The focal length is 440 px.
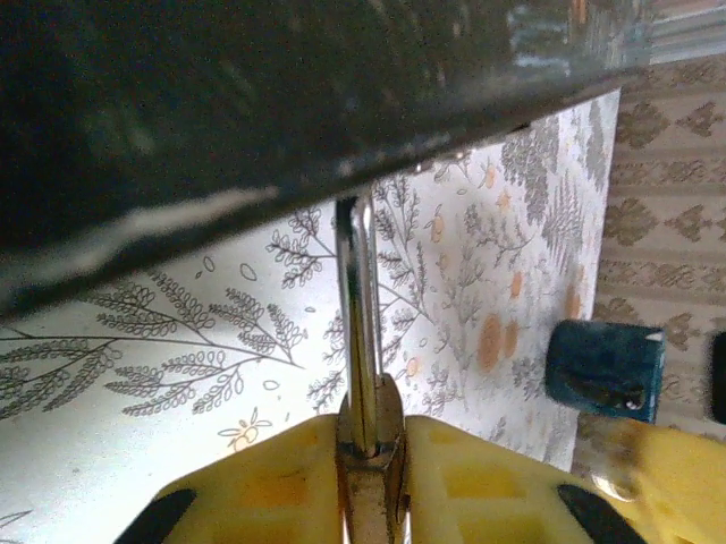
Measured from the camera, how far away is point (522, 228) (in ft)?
1.04

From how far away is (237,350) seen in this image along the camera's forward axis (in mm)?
127

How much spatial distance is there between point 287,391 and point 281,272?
0.129ft

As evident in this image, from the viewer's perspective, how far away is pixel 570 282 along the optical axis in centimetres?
45.4

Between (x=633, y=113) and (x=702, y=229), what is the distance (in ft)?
0.64

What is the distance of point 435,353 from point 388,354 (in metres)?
0.04

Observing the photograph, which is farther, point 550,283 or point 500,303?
point 550,283

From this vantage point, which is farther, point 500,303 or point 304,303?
point 500,303

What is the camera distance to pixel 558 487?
2.42 inches

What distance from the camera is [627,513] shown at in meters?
0.13

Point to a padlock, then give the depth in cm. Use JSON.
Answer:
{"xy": [369, 459], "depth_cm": 7.5}

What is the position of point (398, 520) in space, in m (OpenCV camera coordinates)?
(0.006, 0.047, 0.083)

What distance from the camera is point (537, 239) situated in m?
0.35

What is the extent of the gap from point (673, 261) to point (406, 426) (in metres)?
0.63

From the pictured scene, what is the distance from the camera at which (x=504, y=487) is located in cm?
6.9

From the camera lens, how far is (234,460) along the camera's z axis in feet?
0.23

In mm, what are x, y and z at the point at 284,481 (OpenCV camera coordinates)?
(-14, 34, 72)

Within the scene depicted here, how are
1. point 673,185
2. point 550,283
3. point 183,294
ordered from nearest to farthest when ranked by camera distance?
point 183,294, point 550,283, point 673,185
